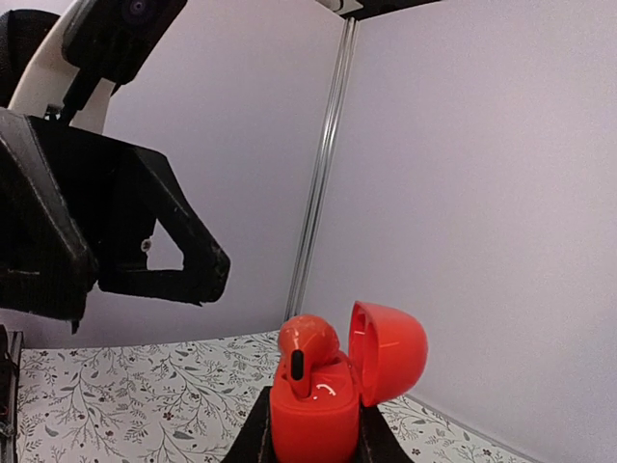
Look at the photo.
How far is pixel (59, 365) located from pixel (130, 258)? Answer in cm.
55.4 cm
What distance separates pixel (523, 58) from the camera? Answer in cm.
51.7 cm
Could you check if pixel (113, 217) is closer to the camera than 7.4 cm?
No
